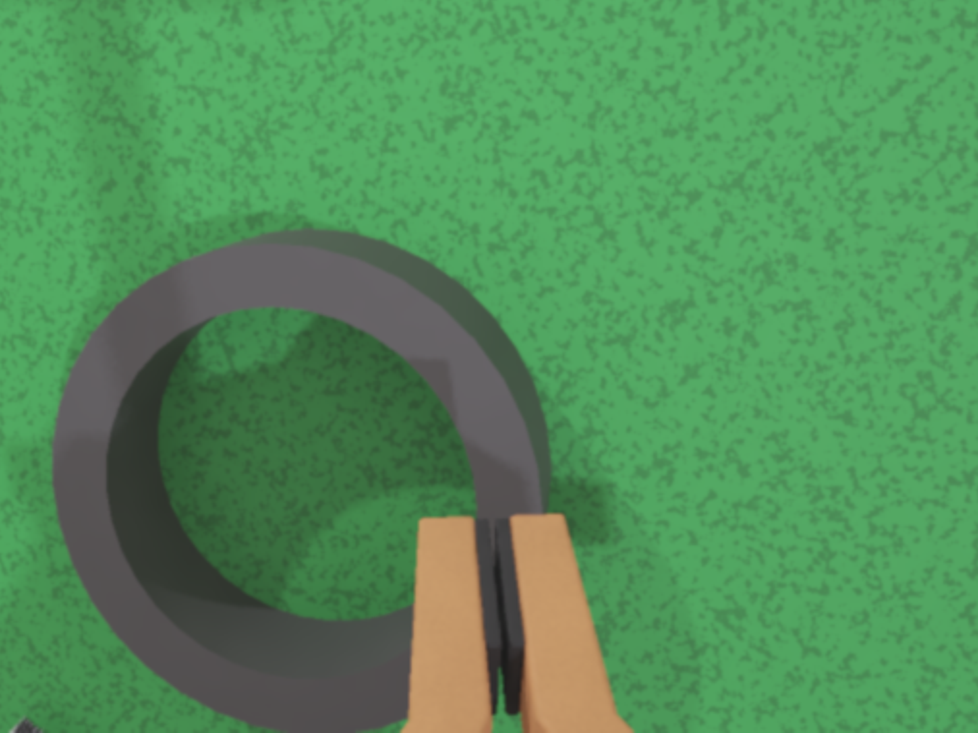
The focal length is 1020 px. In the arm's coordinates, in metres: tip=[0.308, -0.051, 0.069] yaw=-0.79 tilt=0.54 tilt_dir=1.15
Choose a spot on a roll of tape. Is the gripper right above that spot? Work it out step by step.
Roll of tape: pixel (151, 542)
Spot straight below the gripper: (526, 436)
Error right in the picture ~ -0.081 m
Error up in the picture ~ -0.029 m
Picture right, in the arm's axes = (cos(yaw), sin(yaw)) = (cos(-0.79), sin(-0.79)) = (0.704, -0.710)
Picture up, in the arm's axes = (-sin(yaw), cos(yaw)) = (0.710, 0.704)
Move = error right * picture right + error up * picture up = -0.081 * (0.704, -0.710) + (-0.029) * (0.710, 0.704) = (-0.078, 0.037) m
Goal = tip + move = (0.308, -0.051) + (-0.078, 0.037) = (0.230, -0.014) m
Length of the move = sqrt((-0.078)**2 + 0.037**2) = 0.086 m
Lined up (within 0.02 m)? 0.086 >= 0.02, so no
